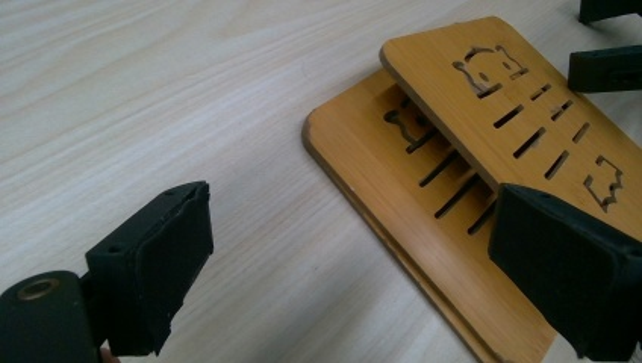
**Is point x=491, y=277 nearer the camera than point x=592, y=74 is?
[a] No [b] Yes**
[b]

